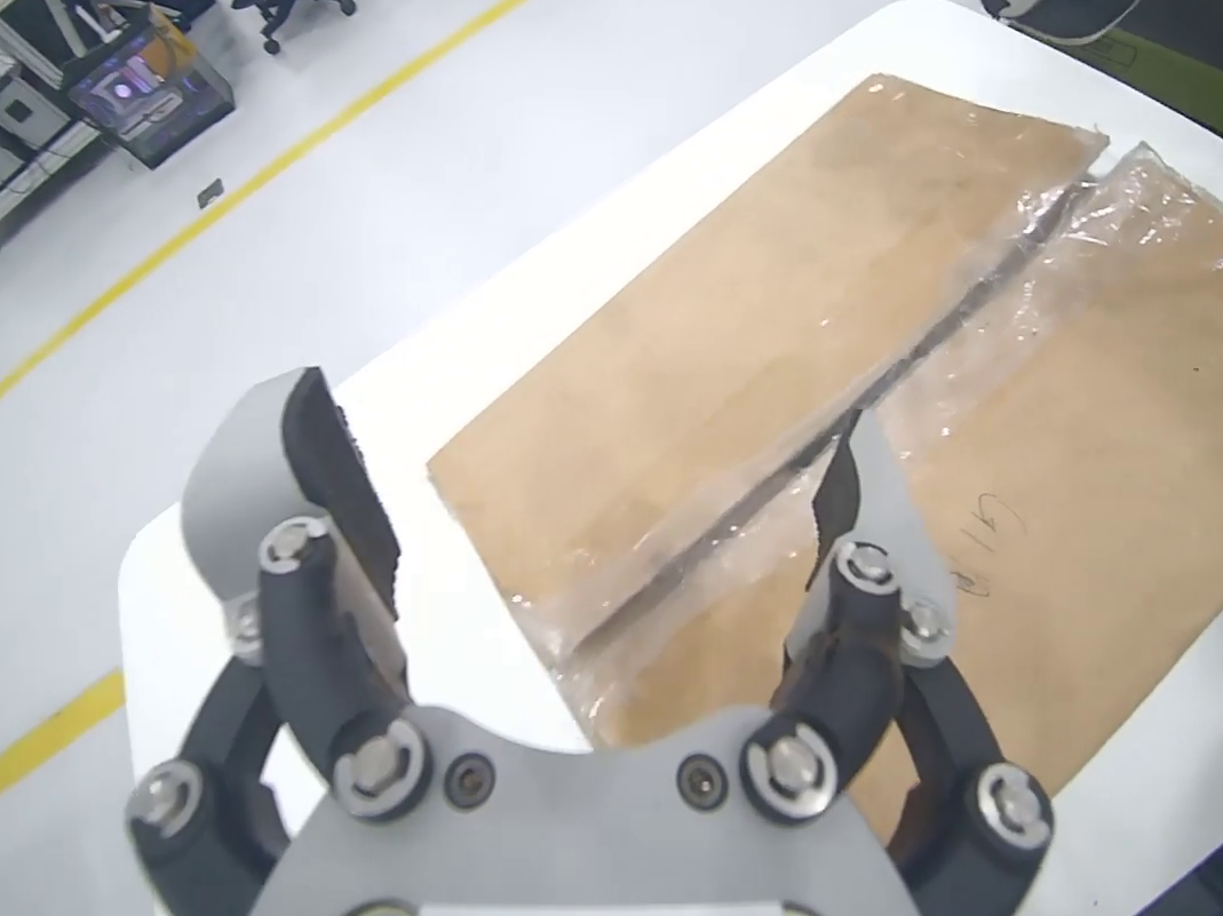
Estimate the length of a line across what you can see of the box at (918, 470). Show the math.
Physical size: about 24.1 cm
Opposite edges: (696, 224), (1134, 710)
Size in pixels = sqrt((1134 - 696)^2 + (710 - 224)^2) = 654 px
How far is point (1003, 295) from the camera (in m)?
0.205
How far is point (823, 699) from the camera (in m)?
0.066
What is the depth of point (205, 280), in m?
1.766
